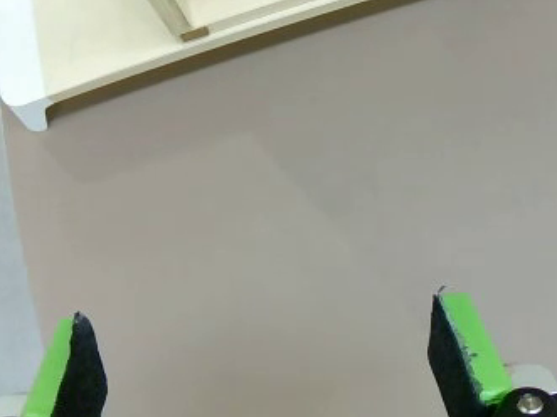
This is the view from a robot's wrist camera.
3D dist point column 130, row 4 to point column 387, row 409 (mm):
362
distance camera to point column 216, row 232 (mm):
465
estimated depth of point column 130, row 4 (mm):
441
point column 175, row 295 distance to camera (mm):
463
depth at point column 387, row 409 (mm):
433
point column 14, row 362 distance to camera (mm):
914
